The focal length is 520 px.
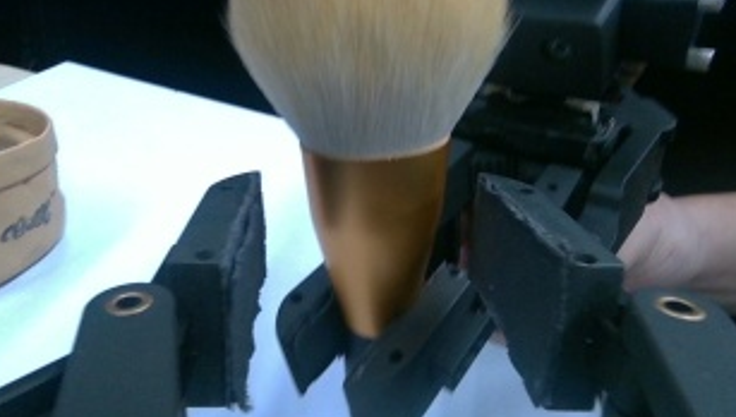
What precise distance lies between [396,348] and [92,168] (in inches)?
13.07

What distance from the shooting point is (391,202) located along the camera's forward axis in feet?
0.298

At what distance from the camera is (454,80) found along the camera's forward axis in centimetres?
8.0

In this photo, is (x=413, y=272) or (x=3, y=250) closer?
(x=413, y=272)

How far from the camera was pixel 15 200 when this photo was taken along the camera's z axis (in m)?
0.251

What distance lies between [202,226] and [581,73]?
0.409 feet

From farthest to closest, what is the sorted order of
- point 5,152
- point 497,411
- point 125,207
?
1. point 125,207
2. point 497,411
3. point 5,152

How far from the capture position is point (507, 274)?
9.2 cm

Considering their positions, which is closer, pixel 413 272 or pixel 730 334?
pixel 730 334

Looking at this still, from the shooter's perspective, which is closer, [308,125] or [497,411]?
[308,125]

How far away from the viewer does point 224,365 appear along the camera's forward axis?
2.97 inches

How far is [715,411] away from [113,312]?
0.067 m

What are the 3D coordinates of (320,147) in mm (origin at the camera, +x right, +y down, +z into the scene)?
(-8, -10, 87)

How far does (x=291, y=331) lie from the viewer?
124 millimetres

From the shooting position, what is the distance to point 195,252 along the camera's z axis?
7.4 cm

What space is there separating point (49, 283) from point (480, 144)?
245 mm

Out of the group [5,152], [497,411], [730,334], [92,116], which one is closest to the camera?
[730,334]

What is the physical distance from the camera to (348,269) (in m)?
0.120

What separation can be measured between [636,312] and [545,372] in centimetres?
1.7

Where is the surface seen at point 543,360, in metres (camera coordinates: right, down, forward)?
(0.026, 0.022, 0.080)

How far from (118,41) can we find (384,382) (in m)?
1.383

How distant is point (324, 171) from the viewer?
3.53 inches

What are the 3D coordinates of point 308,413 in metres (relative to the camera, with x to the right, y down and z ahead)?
(-0.029, 0.097, 0.250)
